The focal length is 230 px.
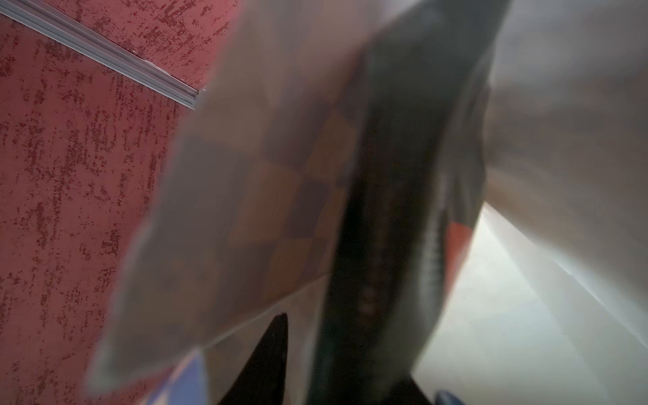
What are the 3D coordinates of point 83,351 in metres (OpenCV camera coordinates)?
(-0.378, 0.229, 0.362)

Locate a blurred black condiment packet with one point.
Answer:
[393,210]

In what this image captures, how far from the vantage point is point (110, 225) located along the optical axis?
1.359 ft

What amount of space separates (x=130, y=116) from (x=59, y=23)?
153 mm

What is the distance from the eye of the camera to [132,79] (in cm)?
48.5

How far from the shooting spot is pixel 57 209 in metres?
0.362

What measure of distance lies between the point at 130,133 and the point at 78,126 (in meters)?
0.076

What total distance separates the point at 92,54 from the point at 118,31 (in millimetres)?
64

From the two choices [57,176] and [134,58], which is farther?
[134,58]

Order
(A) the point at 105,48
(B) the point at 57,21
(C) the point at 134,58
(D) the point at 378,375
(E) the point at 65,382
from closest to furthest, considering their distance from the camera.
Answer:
(D) the point at 378,375 < (E) the point at 65,382 < (B) the point at 57,21 < (A) the point at 105,48 < (C) the point at 134,58

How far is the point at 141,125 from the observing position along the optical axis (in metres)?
0.486

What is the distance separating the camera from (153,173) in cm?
49.0

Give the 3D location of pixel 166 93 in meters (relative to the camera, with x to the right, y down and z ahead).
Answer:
(-0.362, -0.230, 0.535)

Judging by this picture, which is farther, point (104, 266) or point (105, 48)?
point (105, 48)

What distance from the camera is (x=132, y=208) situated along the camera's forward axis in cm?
44.8

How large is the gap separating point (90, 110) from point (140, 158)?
10.4 centimetres

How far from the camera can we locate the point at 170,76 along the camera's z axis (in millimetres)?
525

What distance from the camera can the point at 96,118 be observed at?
0.422 meters
